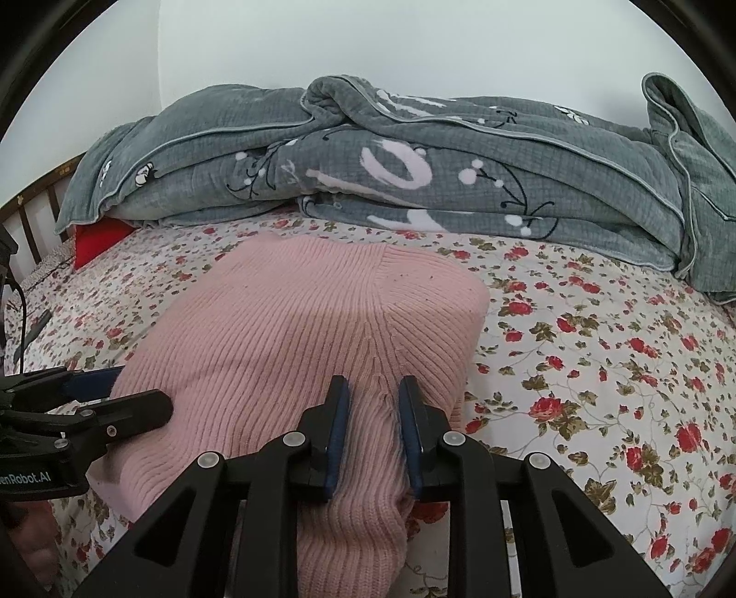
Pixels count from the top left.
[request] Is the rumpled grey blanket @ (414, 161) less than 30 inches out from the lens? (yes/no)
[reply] yes
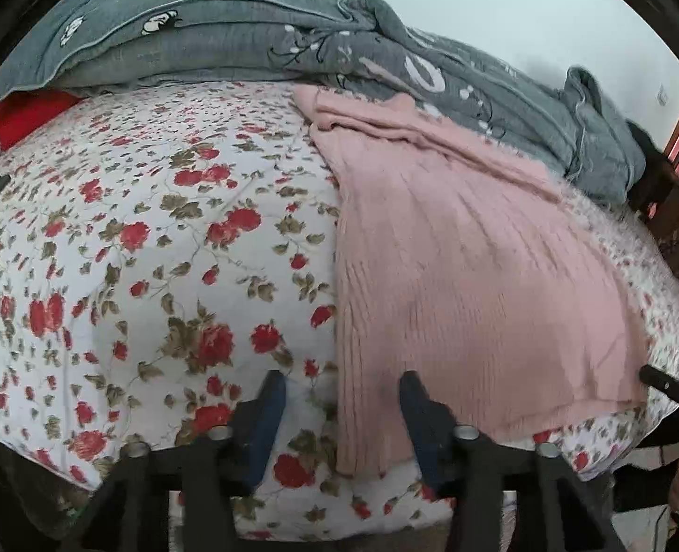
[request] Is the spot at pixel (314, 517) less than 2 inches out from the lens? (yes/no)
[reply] no
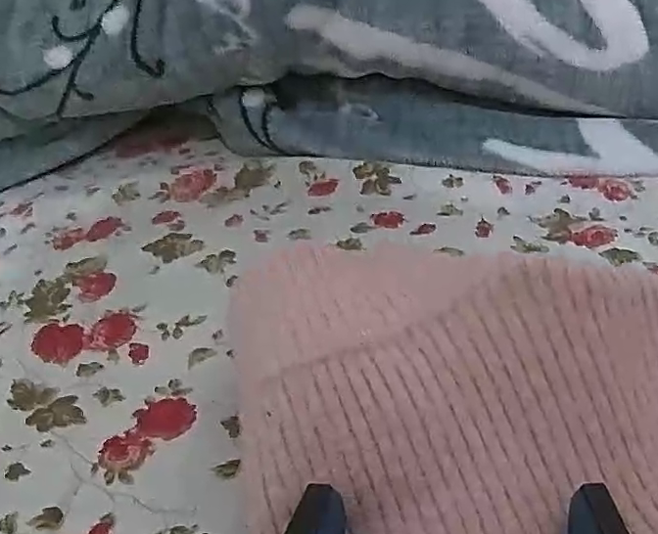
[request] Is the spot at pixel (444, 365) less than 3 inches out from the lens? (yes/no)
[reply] no
